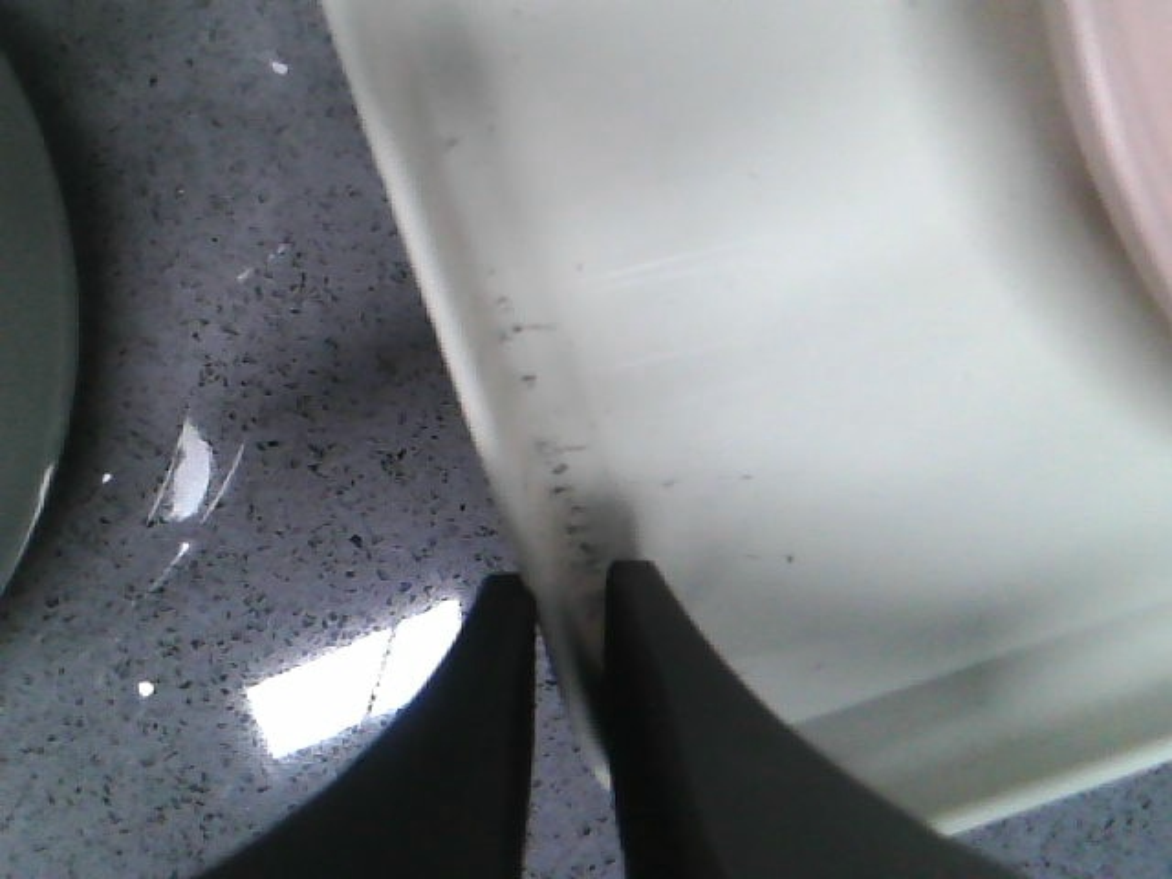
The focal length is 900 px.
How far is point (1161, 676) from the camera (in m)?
0.136
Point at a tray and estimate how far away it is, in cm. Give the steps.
Location: (770, 367)
Endpoints: (486, 472), (1120, 248)
Size in pixels = √((1120 − 486)² + (472 − 248)²) = 672 px
Real size ≈ 10.2 cm
Depth = focal length × real size ÷ size in pixels = 900 × 10.2 ÷ 672 = 13.7 cm
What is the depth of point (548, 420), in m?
0.136
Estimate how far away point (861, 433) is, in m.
0.138
